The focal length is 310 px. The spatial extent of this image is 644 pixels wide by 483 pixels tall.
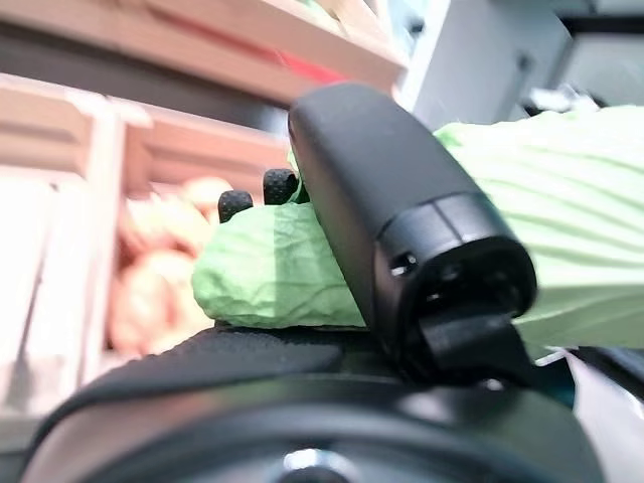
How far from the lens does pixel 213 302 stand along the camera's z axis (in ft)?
0.287

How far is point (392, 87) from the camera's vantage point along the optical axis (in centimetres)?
52.1

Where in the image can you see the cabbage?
(273, 273)

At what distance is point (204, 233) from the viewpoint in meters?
0.447
